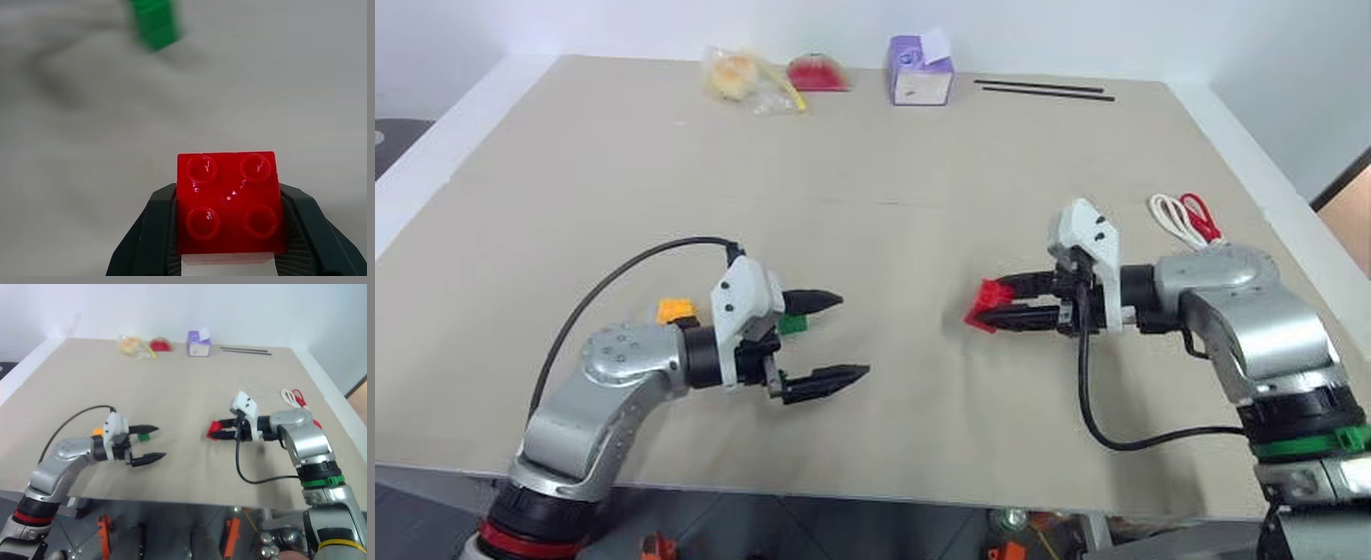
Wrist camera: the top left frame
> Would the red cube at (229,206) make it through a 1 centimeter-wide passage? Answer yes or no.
No
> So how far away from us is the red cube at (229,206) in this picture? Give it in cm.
7.9 centimeters
